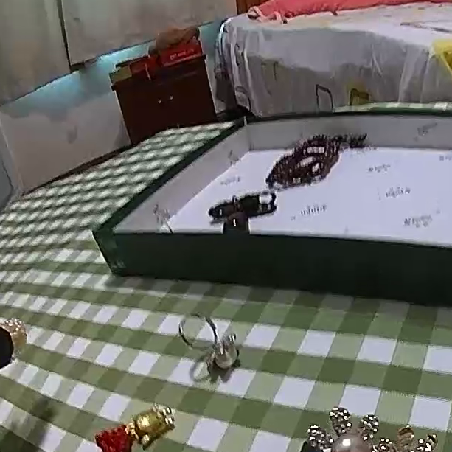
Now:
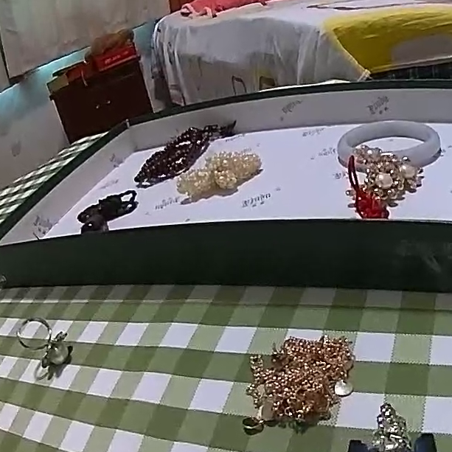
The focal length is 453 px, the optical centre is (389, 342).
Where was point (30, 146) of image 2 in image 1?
[87, 134]
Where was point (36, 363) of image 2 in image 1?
[191, 363]
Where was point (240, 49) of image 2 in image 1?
[330, 59]
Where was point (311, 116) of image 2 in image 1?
[446, 140]
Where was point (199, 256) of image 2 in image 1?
[396, 273]
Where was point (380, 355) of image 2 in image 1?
out of view
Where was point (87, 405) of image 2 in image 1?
[276, 415]
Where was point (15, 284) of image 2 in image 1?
[137, 274]
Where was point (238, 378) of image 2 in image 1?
out of view
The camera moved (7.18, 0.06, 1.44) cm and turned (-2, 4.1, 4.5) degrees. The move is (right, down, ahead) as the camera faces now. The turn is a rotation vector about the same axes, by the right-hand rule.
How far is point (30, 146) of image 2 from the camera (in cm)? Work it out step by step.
Match in image 1: (87, 134)
Lens distortion: too large to triangulate
Estimated depth ≈ 168.0 cm
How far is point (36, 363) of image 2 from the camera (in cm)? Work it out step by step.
Match in image 1: (191, 363)
Lens distortion: too large to triangulate
Estimated depth ≈ 17.9 cm
